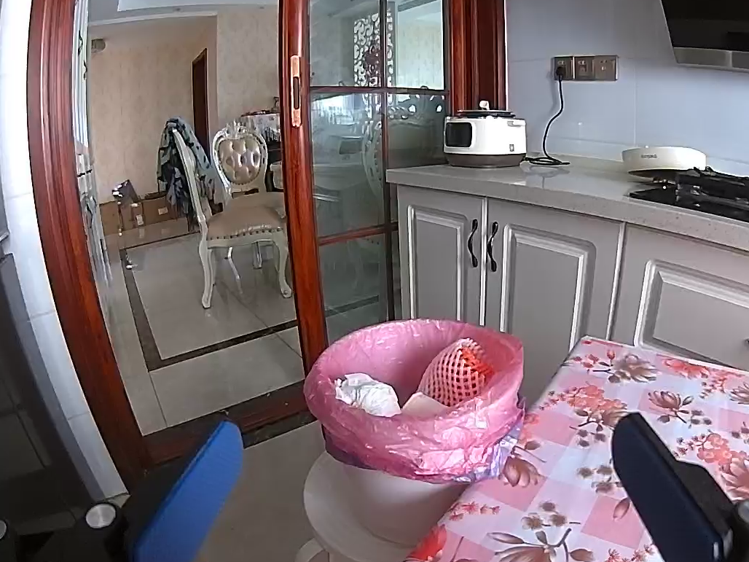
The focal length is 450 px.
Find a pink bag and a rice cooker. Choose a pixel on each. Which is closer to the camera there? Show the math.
Pink bag: pixel (463, 445), depth ≈ 42.1 cm
Rice cooker: pixel (479, 138), depth ≈ 132.9 cm
Compare the depths: 42.1 < 132.9
Answer: pink bag
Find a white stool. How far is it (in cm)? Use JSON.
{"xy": [342, 547], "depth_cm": 50.2}
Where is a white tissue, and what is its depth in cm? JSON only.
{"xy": [362, 392], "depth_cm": 47.5}
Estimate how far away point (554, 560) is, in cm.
32.8
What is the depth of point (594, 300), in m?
0.946
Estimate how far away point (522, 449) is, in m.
0.470
